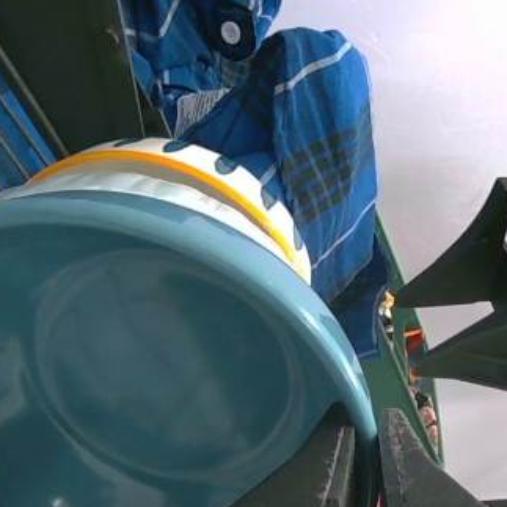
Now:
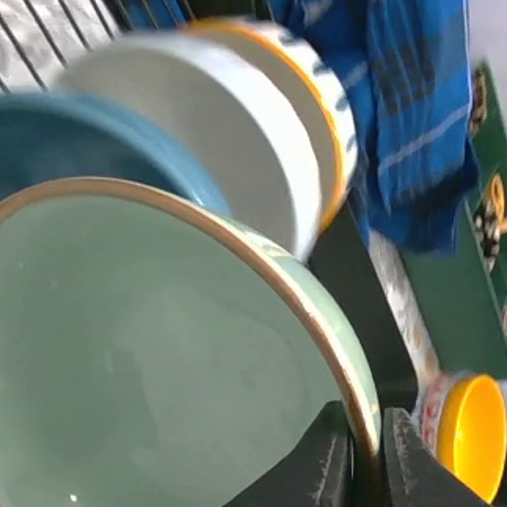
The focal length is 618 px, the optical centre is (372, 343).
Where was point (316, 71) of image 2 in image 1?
[265, 201]
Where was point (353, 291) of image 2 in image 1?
hidden
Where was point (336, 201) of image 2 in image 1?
hidden
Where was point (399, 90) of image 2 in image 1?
[315, 193]
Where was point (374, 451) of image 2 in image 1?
moved
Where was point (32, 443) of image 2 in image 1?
out of view
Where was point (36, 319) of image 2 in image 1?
out of view
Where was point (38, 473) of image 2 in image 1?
out of view
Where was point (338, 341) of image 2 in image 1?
moved
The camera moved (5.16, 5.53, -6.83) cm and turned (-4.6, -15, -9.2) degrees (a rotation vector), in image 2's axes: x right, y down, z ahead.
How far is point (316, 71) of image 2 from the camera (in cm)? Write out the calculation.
Same point in image 1: (265, 201)
Lens distortion: small
Corrected for the turn = (265, 201) rotated by (4.6, 15, 9.2) degrees = (455, 146)
Parallax in x = 455 − 316 = 139 px
Pixels from centre = 455 − 372 = 83 px
Depth = (focal length × move right − pixels from centre × move ahead) ÷ parallax = (618 × 5.16 − 83 × (-6.83)) ÷ 139 = (3188.88 − (-566.89)) ÷ 139 = 3755.77 ÷ 139 = 27.0 cm
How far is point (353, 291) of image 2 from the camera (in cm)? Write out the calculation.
Same point in image 1: hidden, so can't triangulate
Depth by eye ≈ 41.2 cm
